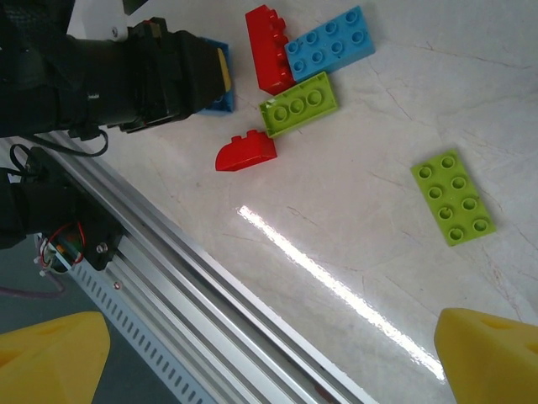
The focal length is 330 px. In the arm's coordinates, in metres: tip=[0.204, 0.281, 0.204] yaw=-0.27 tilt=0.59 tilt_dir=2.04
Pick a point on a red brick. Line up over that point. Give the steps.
Red brick: at (267, 38)
Going straight down, the gripper lands at: (368, 237)
Error right in the image ≈ -0.072 m
Error up in the image ≈ 0.162 m
Image right, in the arm's axes = (cos(yaw), sin(yaw)) = (cos(-0.27), sin(-0.27)) = (0.964, -0.267)
Image up, in the arm's axes = (-sin(yaw), cos(yaw)) = (0.267, 0.964)
Move = error right * image right + error up * image up = -0.072 * (0.964, -0.267) + 0.162 * (0.267, 0.964) = (-0.026, 0.175) m
Goal = tip + move = (0.204, 0.281) + (-0.026, 0.175) = (0.178, 0.456) m
Length of the move = sqrt((-0.026)^2 + 0.175^2) = 0.177 m
Lined up before the move (within 0.02 m)? 0.177 >= 0.02, so no
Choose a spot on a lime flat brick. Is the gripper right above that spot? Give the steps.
Lime flat brick: at (453, 196)
Going straight down, the gripper lands at: (368, 237)
Error right in the image ≈ 0.060 m
Error up in the image ≈ 0.033 m
Image right, in the arm's axes = (cos(yaw), sin(yaw)) = (cos(-0.27), sin(-0.27)) = (0.964, -0.267)
Image up, in the arm's axes = (-sin(yaw), cos(yaw)) = (0.267, 0.964)
Move = error right * image right + error up * image up = 0.060 * (0.964, -0.267) + 0.033 * (0.267, 0.964) = (0.067, 0.016) m
Goal = tip + move = (0.204, 0.281) + (0.067, 0.016) = (0.271, 0.297) m
Length of the move = sqrt(0.067^2 + 0.016^2) = 0.069 m
Lined up (within 0.02 m)? 0.069 >= 0.02, so no
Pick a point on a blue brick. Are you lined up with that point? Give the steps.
Blue brick: at (329, 44)
Going straight down, the gripper lands at: (368, 237)
Error right in the image ≈ -0.024 m
Error up in the image ≈ 0.151 m
Image right, in the arm's axes = (cos(yaw), sin(yaw)) = (cos(-0.27), sin(-0.27)) = (0.964, -0.267)
Image up, in the arm's axes = (-sin(yaw), cos(yaw)) = (0.267, 0.964)
Move = error right * image right + error up * image up = -0.024 * (0.964, -0.267) + 0.151 * (0.267, 0.964) = (0.017, 0.152) m
Goal = tip + move = (0.204, 0.281) + (0.017, 0.152) = (0.221, 0.433) m
Length of the move = sqrt(0.017^2 + 0.152^2) = 0.153 m
Lined up (within 0.02 m)? 0.153 >= 0.02, so no
